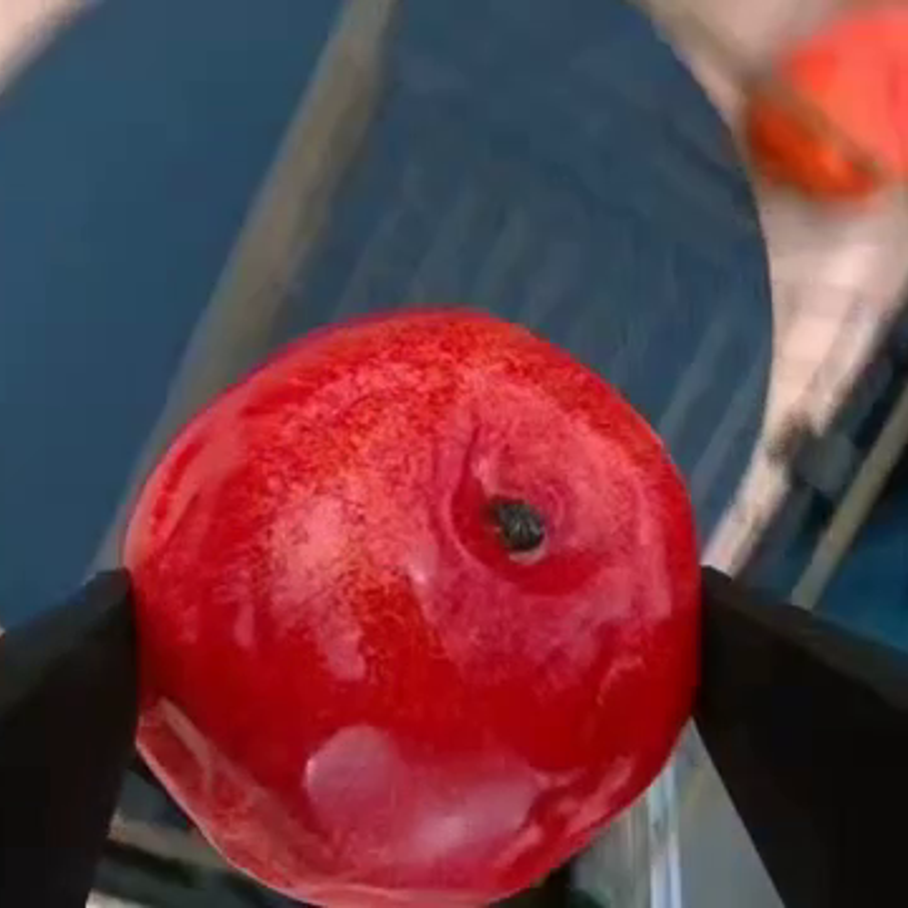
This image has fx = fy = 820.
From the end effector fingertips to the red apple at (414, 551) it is 28mm.
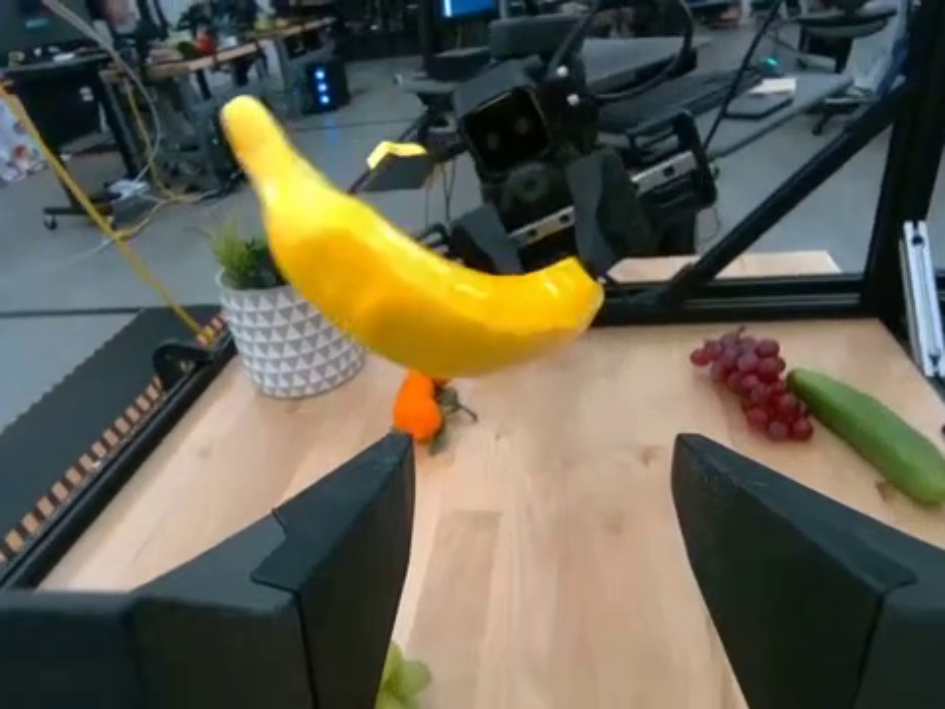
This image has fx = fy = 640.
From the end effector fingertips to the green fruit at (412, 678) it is 297mm.
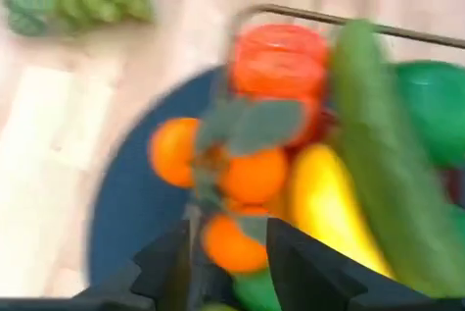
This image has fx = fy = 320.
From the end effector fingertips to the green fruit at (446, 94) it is 171mm.
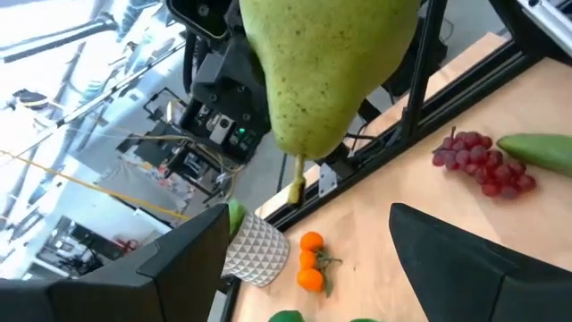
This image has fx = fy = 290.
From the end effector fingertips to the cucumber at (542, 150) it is 338mm.
